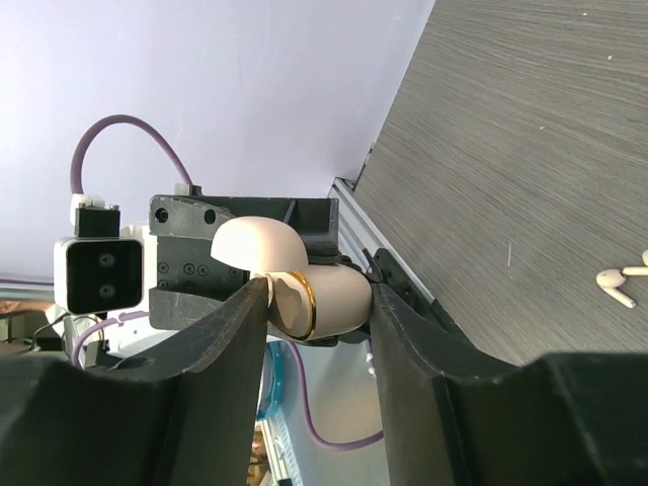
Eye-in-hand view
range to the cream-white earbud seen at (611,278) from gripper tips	0.26 meters
